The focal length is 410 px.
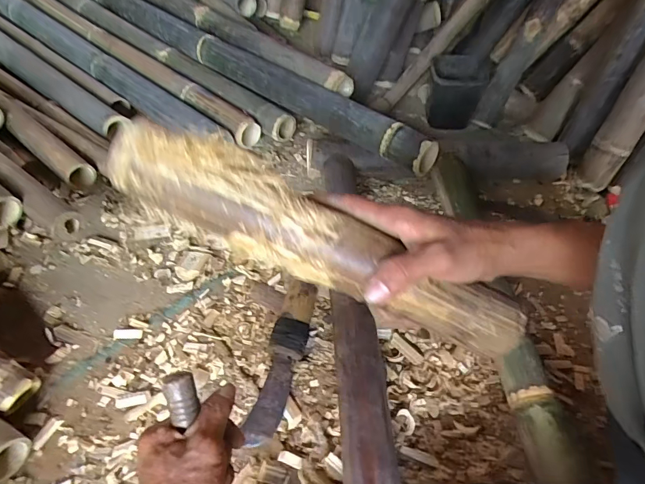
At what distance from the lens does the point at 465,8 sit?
94.5cm

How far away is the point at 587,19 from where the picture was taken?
2.909 ft

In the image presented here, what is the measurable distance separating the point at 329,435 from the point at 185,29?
925 mm

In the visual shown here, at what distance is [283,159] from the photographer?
0.848m

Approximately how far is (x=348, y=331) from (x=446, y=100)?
22.69 inches

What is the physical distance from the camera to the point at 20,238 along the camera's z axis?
2.276 ft

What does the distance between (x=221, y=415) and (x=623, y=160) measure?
81.3cm

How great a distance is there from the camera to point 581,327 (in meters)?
0.627

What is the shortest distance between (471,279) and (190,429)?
0.847 feet

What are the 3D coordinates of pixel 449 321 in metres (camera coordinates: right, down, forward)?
(0.104, 0.066, 0.339)

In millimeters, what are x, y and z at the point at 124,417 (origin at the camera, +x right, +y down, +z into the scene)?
(-248, 220, 518)

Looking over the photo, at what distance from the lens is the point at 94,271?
2.184ft

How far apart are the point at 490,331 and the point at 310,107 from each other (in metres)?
0.573

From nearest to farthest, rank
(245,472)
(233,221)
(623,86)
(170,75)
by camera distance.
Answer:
(233,221) → (245,472) → (623,86) → (170,75)

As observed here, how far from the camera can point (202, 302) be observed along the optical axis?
2.064 feet

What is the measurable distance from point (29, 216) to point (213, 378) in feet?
1.202

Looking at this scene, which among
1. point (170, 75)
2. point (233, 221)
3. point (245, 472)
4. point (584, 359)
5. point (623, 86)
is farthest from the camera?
point (170, 75)

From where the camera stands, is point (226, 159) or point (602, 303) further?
point (226, 159)

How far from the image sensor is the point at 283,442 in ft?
1.663

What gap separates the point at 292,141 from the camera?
886mm

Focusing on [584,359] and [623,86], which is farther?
[623,86]

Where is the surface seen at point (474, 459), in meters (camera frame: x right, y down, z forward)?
(0.187, 0.267, 0.509)

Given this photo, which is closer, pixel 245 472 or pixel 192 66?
pixel 245 472
